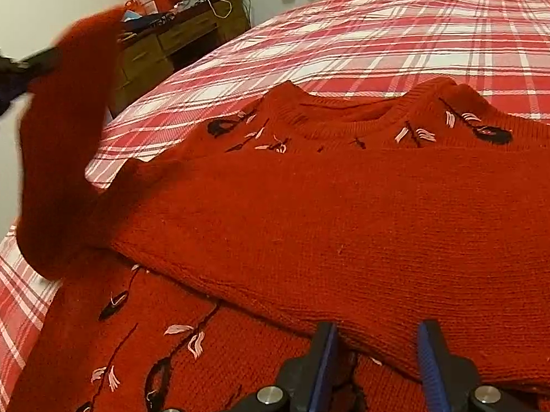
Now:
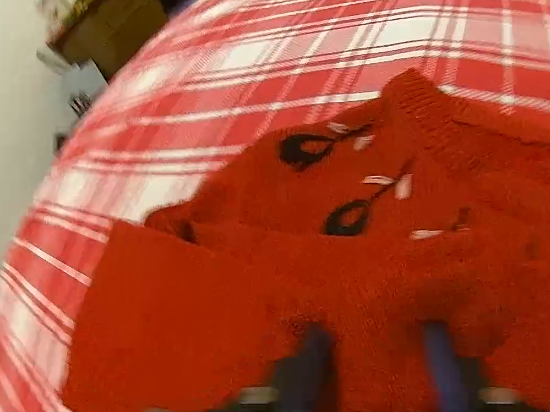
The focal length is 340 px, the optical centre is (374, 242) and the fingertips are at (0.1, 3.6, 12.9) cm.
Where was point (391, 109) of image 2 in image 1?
[266, 101]
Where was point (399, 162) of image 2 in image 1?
[262, 123]
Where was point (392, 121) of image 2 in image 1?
[264, 106]
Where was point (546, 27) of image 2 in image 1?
[409, 55]
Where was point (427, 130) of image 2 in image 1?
[279, 106]
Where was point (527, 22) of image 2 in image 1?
[397, 54]
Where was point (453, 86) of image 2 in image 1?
[317, 92]
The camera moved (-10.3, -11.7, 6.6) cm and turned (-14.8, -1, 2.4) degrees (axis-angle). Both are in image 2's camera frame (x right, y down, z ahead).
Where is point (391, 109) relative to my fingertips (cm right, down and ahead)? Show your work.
Same point in image 1: (266, 101)
Lens distortion: too large to triangulate
Depth ≈ 16.3 cm
Right of the camera ≈ 0.9 cm
Down from the camera ≈ -6.8 cm
Offset = (right, down, depth) - fingertips = (0.9, -6.8, 16.3) - (0.1, 3.6, 12.9) = (0.8, -10.4, 3.4) cm
Would the fingertips close on that exact spot? no
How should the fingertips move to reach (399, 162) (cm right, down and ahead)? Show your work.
Same point in image 1: (262, 123)
Lens distortion: too large to triangulate
Depth ≈ 15.6 cm
Right of the camera = (x - centre x) · depth / focal length = (399 - 374) · 15.6 / 340 = 1.1 cm
Down from the camera = (y - centre y) · depth / focal length = (162 - 242) · 15.6 / 340 = -3.7 cm
Offset = (right, down, depth) - fingertips = (1.1, -3.7, 15.6) - (0.1, 3.6, 12.9) = (1.0, -7.3, 2.7) cm
Would the fingertips close on that exact spot? no
